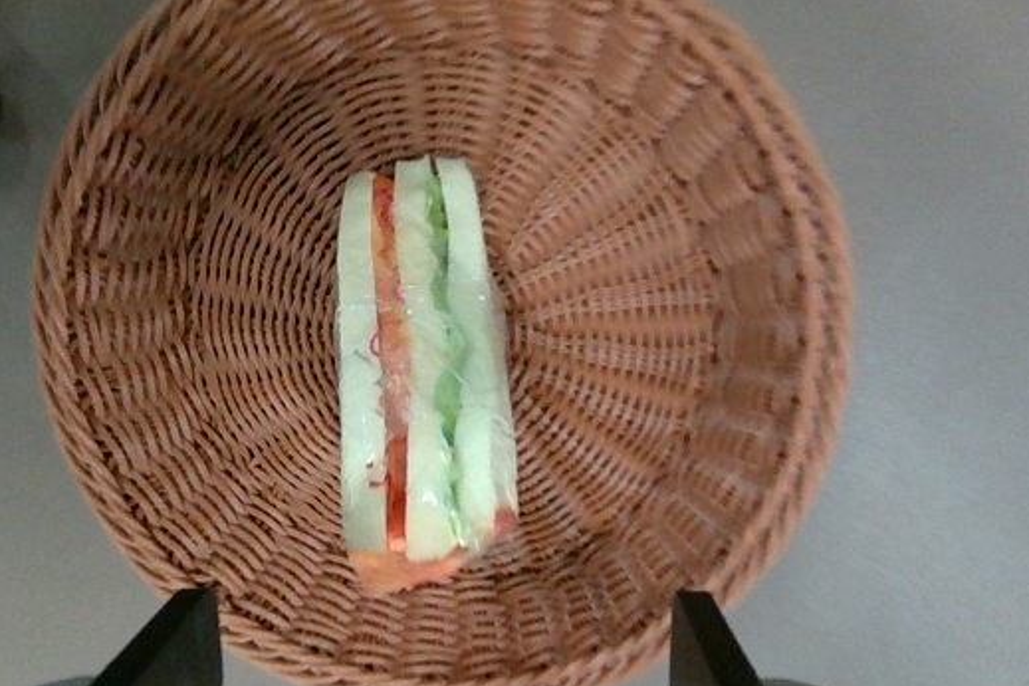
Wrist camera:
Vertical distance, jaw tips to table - 17 centimeters.
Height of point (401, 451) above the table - 9 centimeters.
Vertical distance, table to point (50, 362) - 5 centimeters.
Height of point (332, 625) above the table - 4 centimeters.
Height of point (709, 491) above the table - 3 centimeters.
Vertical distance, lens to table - 32 centimeters.
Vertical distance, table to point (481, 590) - 2 centimeters.
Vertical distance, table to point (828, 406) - 5 centimeters.
